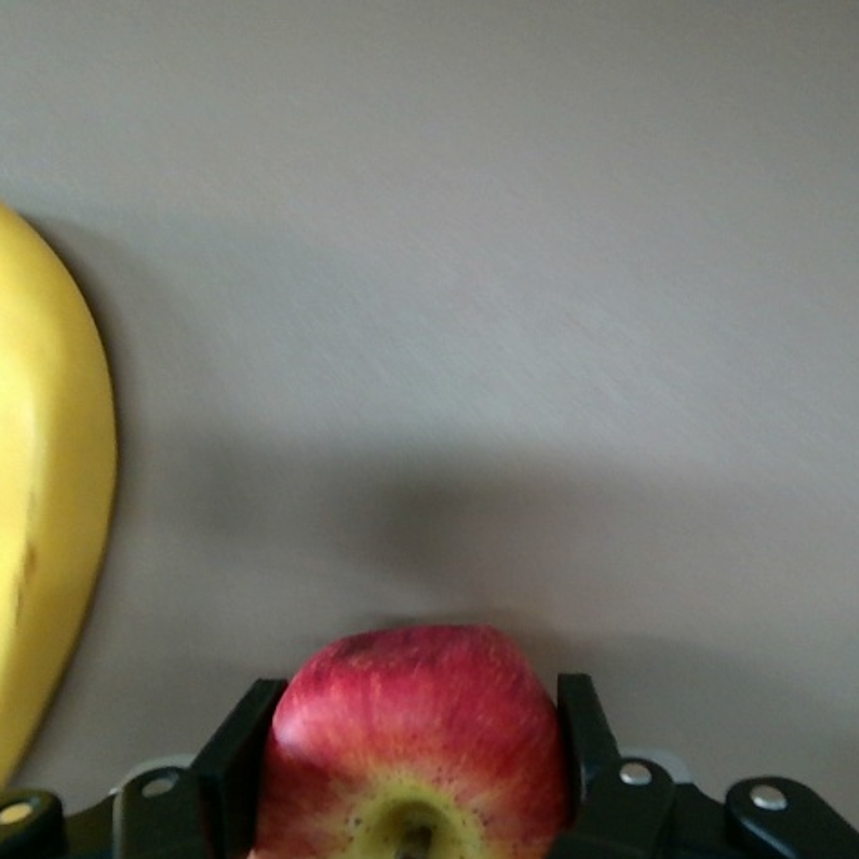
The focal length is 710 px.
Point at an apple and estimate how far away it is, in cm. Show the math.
Position in the image: (414, 758)
Opposite edges: (266, 748), (562, 748)
Size in the image = 562 - 266 = 296 px
Actual size ≈ 5.4 cm
Distance from the camera = focal length · actual size / size in the image = 710 · 5.4 / 296 = 13.0 cm
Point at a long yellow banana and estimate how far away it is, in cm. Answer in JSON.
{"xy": [19, 404], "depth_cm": 16.6}
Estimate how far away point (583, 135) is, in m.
0.194
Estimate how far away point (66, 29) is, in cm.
19.8
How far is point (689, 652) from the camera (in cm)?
19.5
